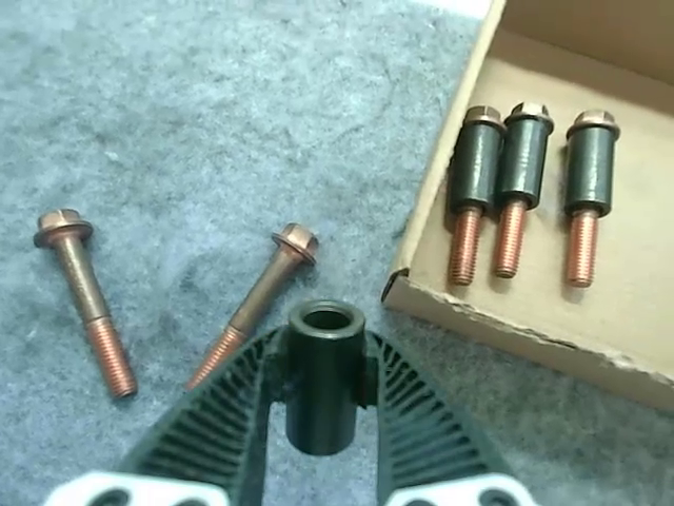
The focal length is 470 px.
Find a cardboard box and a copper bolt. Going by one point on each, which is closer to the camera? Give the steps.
Cardboard box: pixel (574, 57), depth: about 22.7 cm
Copper bolt: pixel (61, 229), depth: about 17.7 cm
Comparison: 17.7 < 22.7
Answer: copper bolt
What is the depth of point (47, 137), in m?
0.20
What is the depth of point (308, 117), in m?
0.21
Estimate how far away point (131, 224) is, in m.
0.19
